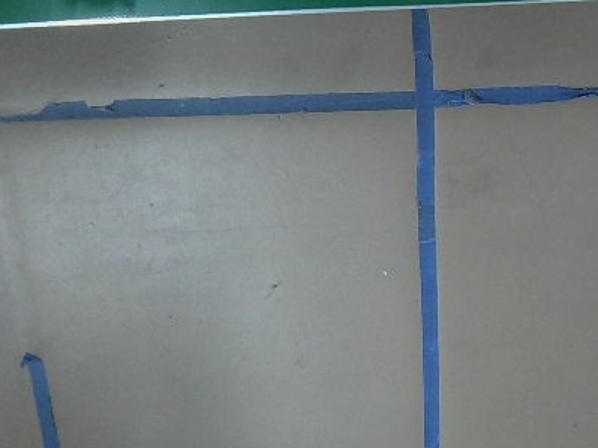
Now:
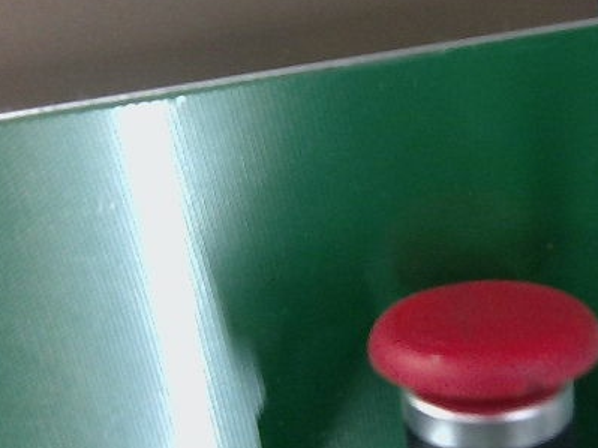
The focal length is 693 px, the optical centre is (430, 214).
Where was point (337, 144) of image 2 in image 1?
out of view
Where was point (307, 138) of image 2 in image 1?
out of view
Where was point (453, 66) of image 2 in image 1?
out of view
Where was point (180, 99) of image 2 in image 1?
out of view
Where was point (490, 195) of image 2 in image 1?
out of view
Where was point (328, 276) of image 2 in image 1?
out of view
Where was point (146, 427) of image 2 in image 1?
out of view
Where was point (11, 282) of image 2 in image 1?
out of view
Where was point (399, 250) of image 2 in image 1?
out of view
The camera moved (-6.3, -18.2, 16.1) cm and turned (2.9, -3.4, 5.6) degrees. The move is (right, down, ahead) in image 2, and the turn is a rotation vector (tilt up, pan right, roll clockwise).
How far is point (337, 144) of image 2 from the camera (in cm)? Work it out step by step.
In image 1: out of view, so can't triangulate
Depth by eye ≈ 12.6 cm
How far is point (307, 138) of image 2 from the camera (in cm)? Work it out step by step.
In image 1: out of view, so can't triangulate
Depth by eye ≈ 12.6 cm
